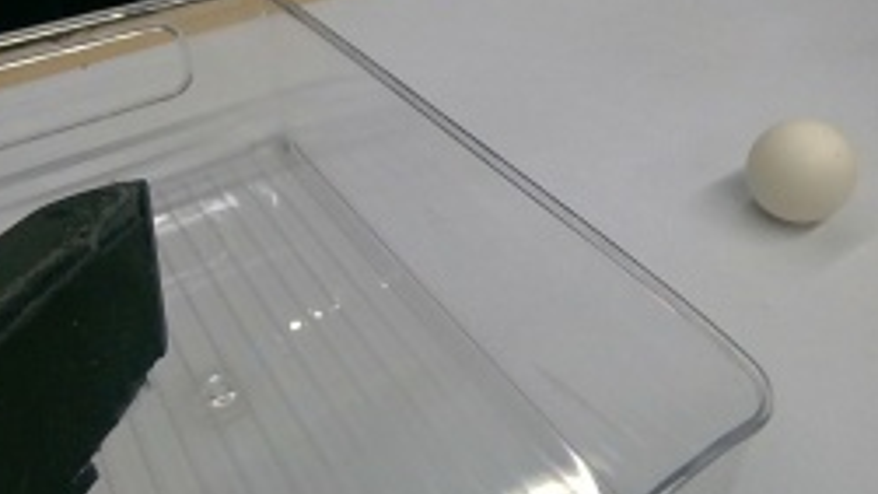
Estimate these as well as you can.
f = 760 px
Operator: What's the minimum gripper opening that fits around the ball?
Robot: 3.7 cm
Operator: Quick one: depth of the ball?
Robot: 27.8 cm
